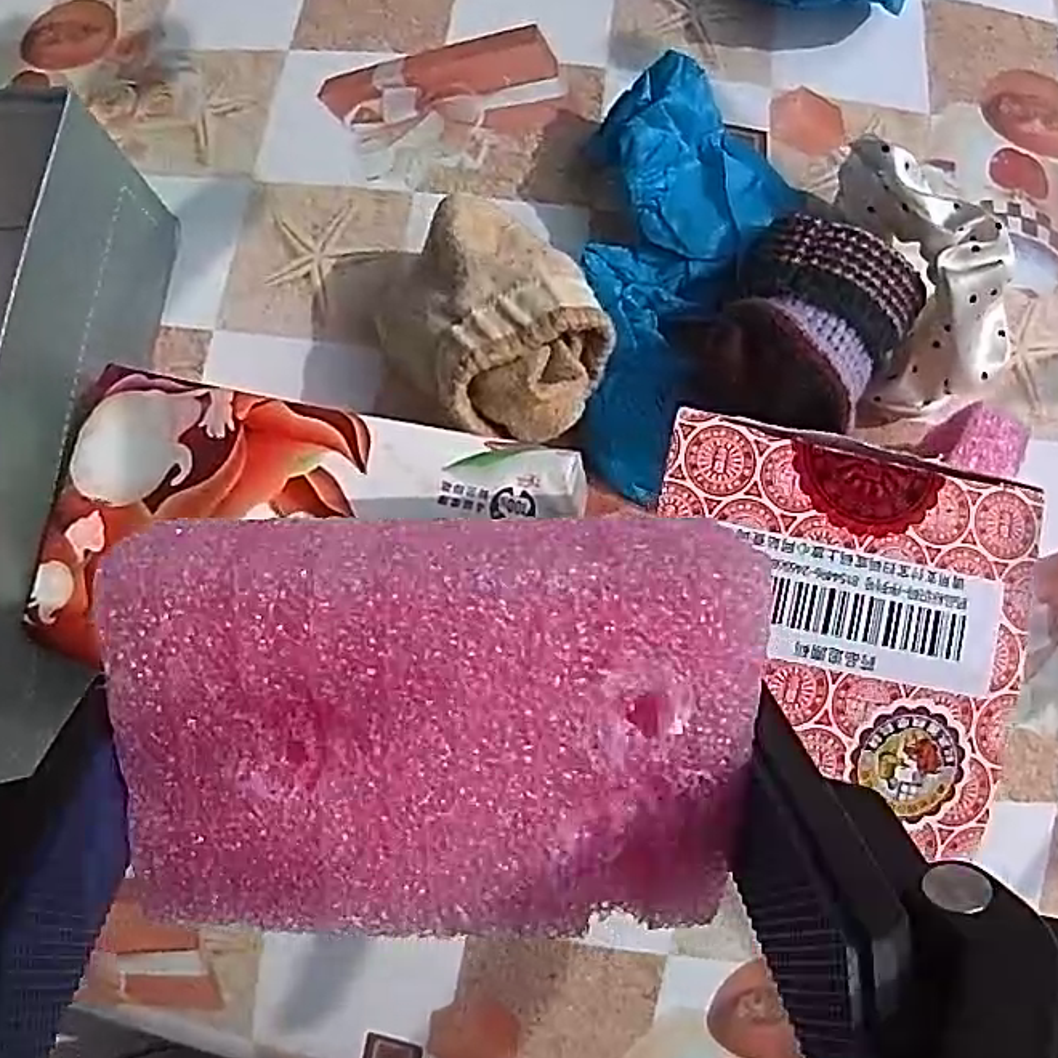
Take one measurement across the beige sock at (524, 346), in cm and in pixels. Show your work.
Physical size ≈ 7.0 cm
Edges: (406, 272), (594, 391)
Size in pixels = √((594 − 406)² + (391 − 272)²) = 222 px
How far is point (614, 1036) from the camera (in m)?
0.27
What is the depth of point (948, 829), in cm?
15.0
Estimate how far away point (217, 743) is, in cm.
9.8
